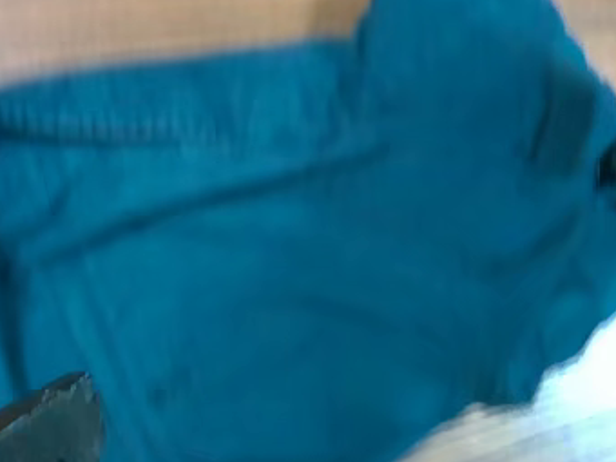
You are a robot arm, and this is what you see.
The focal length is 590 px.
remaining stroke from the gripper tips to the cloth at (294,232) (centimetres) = 20.6
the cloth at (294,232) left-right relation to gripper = left
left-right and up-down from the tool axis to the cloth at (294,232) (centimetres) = left: 5.2; down: 8.6
